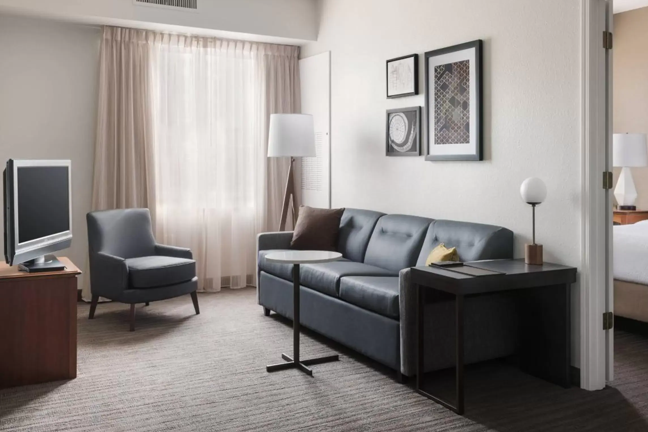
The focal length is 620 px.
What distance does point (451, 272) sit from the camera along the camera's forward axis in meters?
3.19

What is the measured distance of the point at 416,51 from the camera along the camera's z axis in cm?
473

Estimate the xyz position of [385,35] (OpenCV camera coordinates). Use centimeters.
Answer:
(50, -147, 506)

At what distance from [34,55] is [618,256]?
501 cm

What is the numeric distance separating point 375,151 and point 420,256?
137 centimetres

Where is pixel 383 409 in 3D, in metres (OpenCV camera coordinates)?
(0.29, 0.96, 3.11)

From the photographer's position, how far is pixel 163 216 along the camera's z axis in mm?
5854

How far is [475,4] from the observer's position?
4.12 metres

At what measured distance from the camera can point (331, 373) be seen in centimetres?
363

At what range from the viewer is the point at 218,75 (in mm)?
6041

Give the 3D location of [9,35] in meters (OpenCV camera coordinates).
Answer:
(-2.66, -1.52, 5.19)

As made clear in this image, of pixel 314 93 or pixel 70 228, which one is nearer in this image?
pixel 70 228

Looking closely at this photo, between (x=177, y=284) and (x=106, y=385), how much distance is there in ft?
4.75

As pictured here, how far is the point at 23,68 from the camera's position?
527 cm

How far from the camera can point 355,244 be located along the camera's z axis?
16.0 feet

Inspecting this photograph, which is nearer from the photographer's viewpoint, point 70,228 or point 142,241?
point 70,228

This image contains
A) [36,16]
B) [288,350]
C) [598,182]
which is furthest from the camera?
[36,16]

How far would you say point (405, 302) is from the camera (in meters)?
3.34

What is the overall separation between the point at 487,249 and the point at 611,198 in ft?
2.40

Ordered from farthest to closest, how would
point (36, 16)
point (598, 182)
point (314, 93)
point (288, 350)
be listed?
1. point (314, 93)
2. point (36, 16)
3. point (288, 350)
4. point (598, 182)

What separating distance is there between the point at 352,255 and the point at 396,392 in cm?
167

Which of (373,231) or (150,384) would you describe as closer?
(150,384)

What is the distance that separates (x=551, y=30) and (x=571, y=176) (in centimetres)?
85
